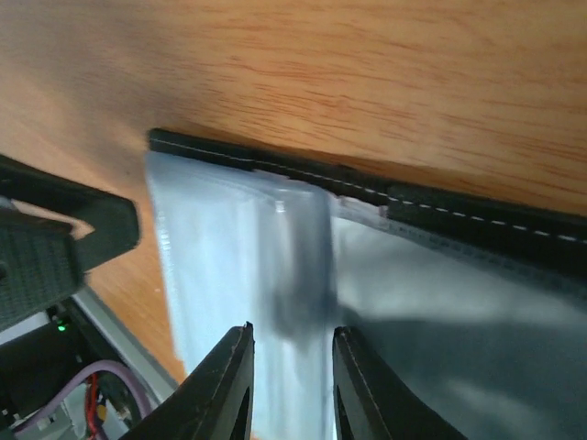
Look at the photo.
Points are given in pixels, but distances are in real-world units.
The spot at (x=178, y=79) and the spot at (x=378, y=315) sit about nine centimetres from each other.
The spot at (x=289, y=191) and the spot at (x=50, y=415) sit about thirty-three centimetres from each other.
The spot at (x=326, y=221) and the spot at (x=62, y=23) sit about sixteen centimetres from each other.
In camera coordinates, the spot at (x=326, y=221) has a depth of eight centimetres.
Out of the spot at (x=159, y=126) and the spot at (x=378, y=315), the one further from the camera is the spot at (x=159, y=126).
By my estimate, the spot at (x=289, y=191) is eight centimetres from the camera.
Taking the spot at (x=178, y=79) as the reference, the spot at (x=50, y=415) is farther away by eighteen centimetres.
